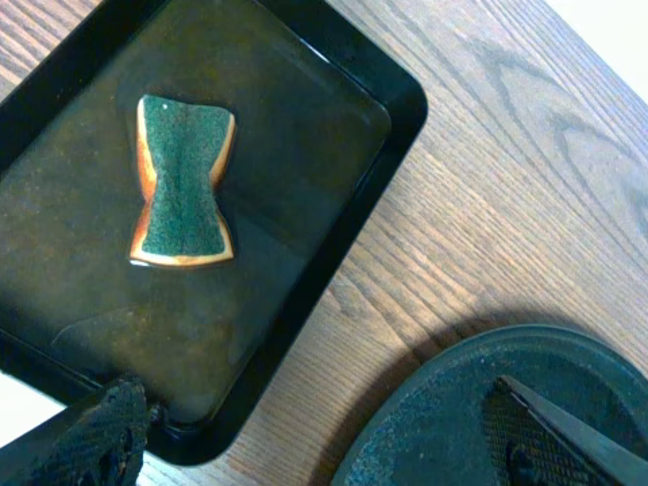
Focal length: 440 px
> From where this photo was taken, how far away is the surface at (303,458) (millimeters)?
274 mm.
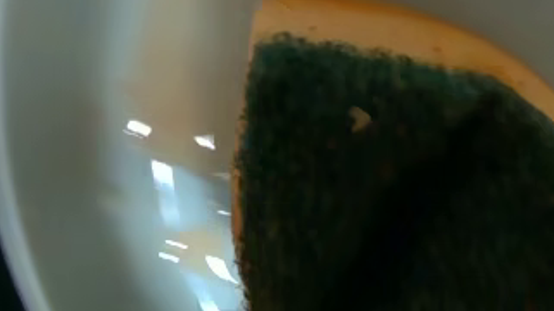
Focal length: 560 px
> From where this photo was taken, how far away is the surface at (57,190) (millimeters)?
101 mm.
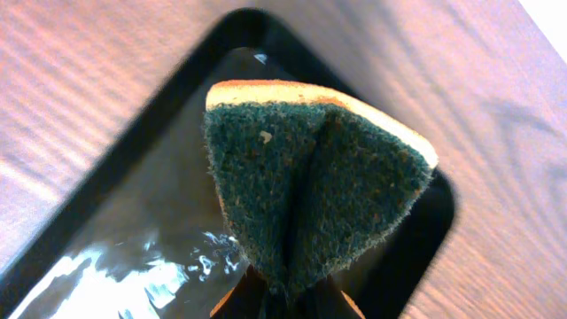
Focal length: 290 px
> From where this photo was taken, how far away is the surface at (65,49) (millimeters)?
157 mm.
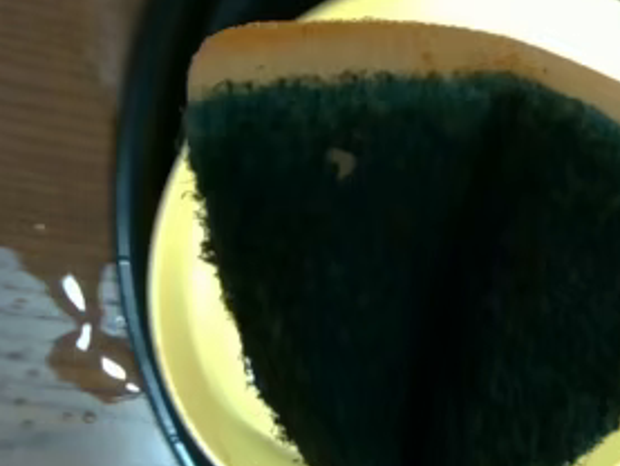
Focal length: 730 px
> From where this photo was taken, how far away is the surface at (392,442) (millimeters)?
70 mm.
